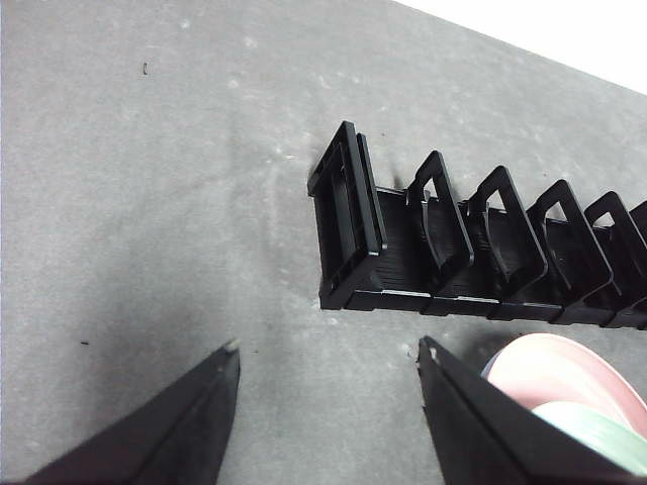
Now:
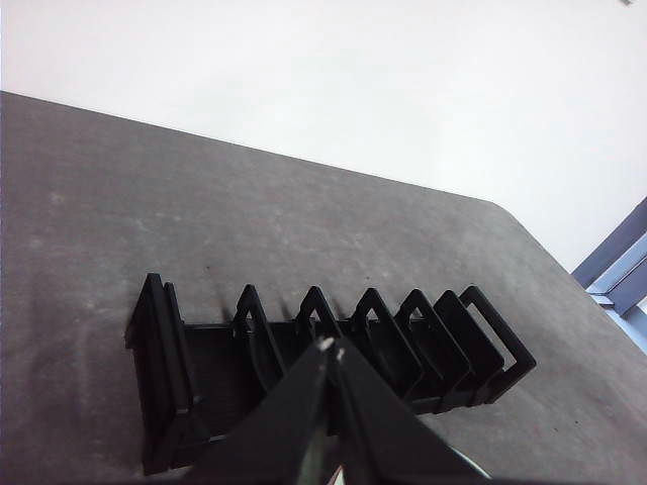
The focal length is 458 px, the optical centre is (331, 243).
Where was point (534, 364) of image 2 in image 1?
out of view
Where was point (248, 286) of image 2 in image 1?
[434, 152]
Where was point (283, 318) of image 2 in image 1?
[454, 198]
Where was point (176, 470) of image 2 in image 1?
[347, 311]
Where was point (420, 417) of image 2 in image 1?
[582, 326]
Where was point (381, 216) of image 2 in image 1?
[568, 111]
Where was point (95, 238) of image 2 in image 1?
[283, 88]
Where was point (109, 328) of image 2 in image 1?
[294, 175]
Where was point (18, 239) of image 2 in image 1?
[219, 78]
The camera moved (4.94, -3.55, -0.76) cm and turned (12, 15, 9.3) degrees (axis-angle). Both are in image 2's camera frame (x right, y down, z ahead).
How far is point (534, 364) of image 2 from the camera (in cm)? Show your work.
In image 1: out of view, so can't triangulate
Depth ≈ 52.1 cm
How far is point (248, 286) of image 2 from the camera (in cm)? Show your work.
In image 1: (434, 152)
Lens distortion: small
With the camera's turn undone = (434, 152) rotated by (-12, -15, -9.3) degrees = (304, 245)
Parallax in x = 304 − 248 = 56 px
Pixels from centre = 304 − 331 = -27 px
Depth = (focal length × move right − pixels from centre × move ahead) ÷ parallax = (458 × 4.94 − (-27) × (-0.76)) ÷ 56 = (2262.52 − 20.52) ÷ 56 = 2242 ÷ 56 = 40.0 cm
